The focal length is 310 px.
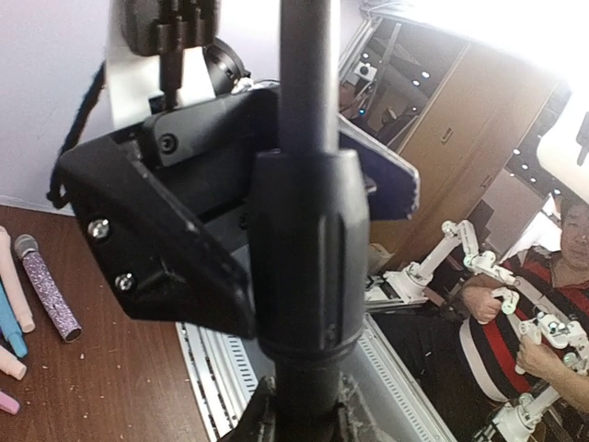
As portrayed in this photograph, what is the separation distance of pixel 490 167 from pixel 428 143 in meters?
0.672

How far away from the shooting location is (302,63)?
0.045 meters

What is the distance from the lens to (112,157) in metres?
0.077

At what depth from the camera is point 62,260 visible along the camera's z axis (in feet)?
1.622

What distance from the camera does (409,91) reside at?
3.501m

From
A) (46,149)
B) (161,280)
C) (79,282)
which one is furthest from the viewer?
(46,149)

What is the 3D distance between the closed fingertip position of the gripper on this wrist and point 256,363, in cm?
53.2

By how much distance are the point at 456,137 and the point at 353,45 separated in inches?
84.90

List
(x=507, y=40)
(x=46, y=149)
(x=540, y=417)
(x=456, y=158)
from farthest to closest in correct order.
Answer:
(x=456, y=158), (x=540, y=417), (x=46, y=149), (x=507, y=40)

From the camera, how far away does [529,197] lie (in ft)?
8.652

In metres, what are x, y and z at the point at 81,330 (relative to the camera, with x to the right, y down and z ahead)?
(-0.362, 0.163, 0.403)

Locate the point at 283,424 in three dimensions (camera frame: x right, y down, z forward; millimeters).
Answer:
(-5, 52, 73)

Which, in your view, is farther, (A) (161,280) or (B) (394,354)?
(B) (394,354)

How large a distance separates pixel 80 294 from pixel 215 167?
0.532 m

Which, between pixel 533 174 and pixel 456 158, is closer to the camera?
pixel 456 158

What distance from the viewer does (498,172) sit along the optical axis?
269.3cm

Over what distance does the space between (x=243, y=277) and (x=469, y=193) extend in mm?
3119

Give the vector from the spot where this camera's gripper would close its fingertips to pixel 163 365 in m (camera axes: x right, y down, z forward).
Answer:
(-0.240, 0.178, 0.370)

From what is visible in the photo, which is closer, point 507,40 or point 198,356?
point 507,40

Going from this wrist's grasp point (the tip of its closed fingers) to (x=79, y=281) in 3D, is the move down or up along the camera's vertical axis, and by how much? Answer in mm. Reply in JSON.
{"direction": "down", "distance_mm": 45}

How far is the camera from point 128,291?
0.095m

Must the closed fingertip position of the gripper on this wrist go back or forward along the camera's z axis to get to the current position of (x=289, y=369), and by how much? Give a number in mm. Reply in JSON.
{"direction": "back", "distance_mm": 34}

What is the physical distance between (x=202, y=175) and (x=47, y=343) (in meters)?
0.487

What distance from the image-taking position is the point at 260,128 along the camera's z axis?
0.417 ft

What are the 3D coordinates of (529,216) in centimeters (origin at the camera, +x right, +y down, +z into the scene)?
(235.2, -14.1, 263.0)

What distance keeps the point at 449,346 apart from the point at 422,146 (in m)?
2.172

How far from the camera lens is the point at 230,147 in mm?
125
